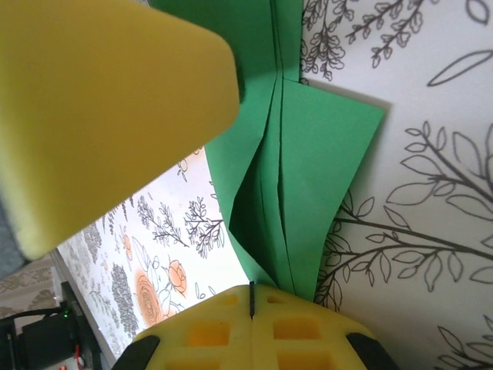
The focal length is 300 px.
Vertical direction from the gripper's centerline to the creased bright green paper sheet near (283, 166) in wrist view = Up.
side shift to align with the creased bright green paper sheet near (283, 166) = Right: 8 mm.
